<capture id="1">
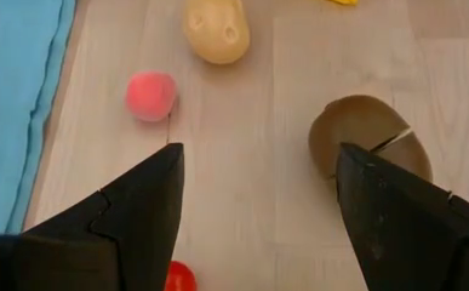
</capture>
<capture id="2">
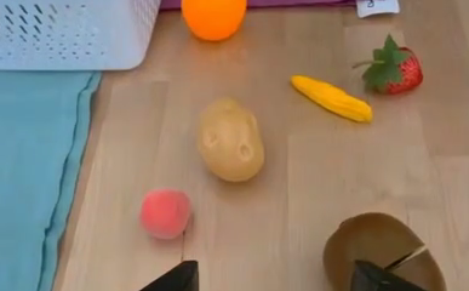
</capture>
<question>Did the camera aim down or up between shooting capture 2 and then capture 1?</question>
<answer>down</answer>
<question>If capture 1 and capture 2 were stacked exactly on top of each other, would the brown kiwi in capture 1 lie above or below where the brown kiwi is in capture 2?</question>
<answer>above</answer>
